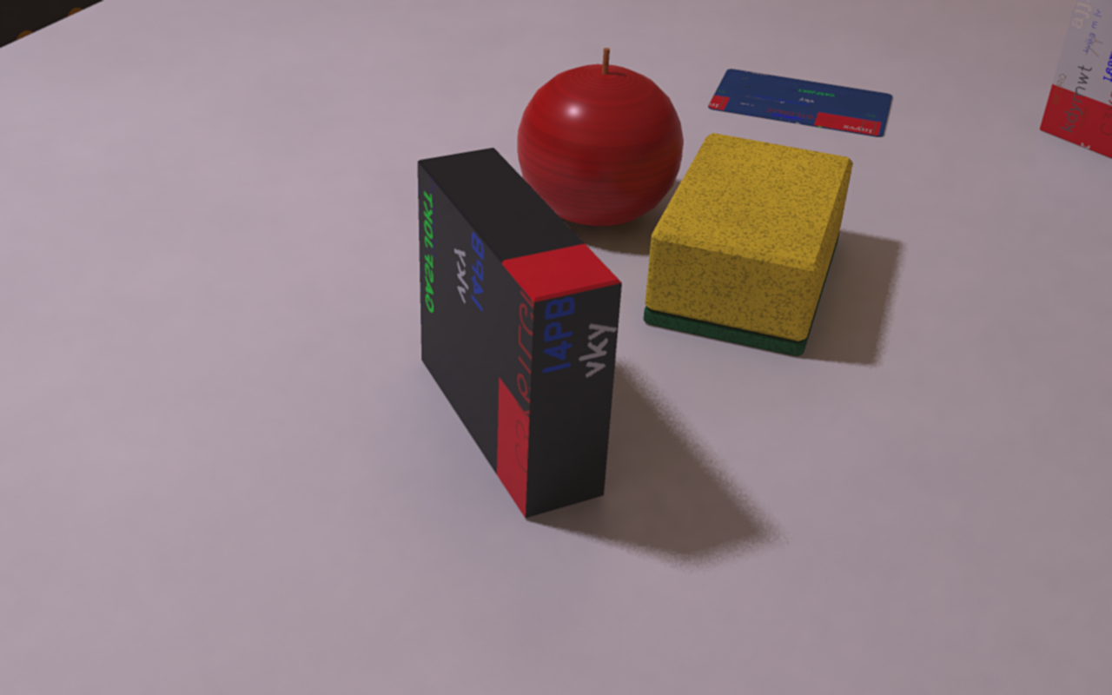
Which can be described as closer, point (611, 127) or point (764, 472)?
point (764, 472)

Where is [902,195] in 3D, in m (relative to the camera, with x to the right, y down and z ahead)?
(0.153, -0.067, 0.560)

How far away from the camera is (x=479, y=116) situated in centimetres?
60.8

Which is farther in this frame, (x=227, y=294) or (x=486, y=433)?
(x=227, y=294)

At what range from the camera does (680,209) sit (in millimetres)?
460

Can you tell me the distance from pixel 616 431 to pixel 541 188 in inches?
5.08

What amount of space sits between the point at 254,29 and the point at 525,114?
0.248m

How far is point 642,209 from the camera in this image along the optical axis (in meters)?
0.507

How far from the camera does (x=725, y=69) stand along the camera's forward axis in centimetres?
67.0

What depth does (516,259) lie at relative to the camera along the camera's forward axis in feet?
1.148

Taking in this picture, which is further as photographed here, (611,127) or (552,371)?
(611,127)

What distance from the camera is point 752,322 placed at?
451mm

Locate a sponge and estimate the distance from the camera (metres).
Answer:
[747,243], 0.442 metres

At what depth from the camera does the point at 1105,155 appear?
1.973 feet

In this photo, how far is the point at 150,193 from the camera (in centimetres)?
53.3

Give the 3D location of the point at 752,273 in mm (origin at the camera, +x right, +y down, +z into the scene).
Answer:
(68, -26, 441)

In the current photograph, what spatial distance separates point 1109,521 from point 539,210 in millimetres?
198

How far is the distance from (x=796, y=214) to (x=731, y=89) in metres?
0.203
